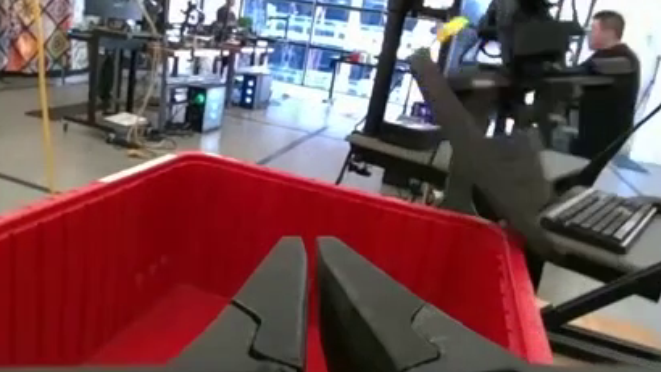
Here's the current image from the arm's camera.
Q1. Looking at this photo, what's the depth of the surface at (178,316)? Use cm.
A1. Approx. 64.8 centimeters

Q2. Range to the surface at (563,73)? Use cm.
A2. Approx. 59.8 centimeters

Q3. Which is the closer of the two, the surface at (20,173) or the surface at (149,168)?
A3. The surface at (149,168)

